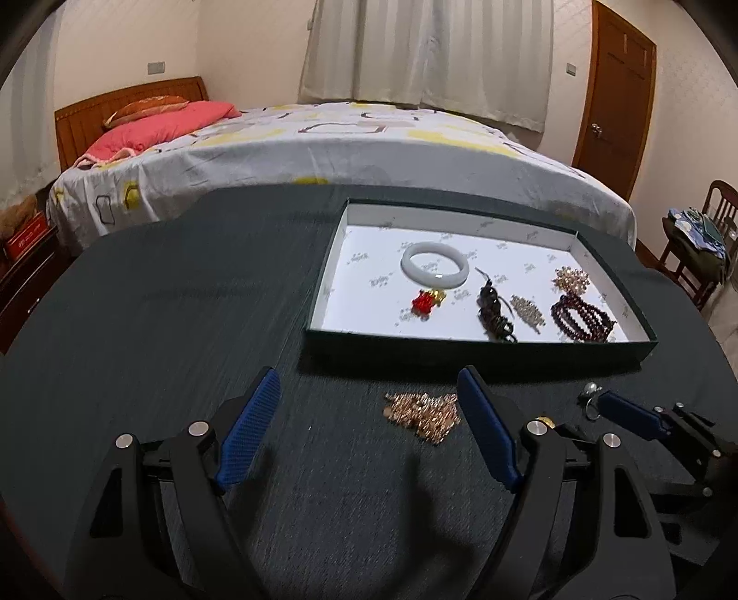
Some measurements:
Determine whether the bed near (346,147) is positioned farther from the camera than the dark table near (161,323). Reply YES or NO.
YES
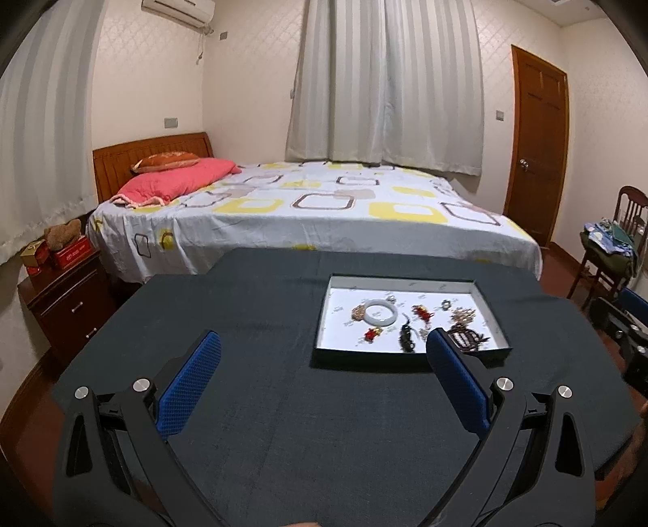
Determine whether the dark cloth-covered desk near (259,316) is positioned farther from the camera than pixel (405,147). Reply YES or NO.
NO
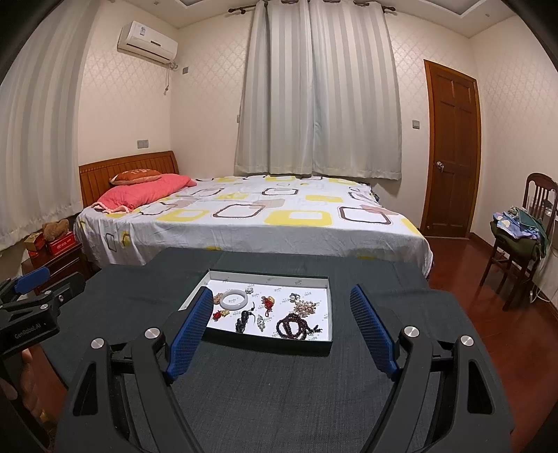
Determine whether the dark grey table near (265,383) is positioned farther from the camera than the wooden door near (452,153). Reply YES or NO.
NO
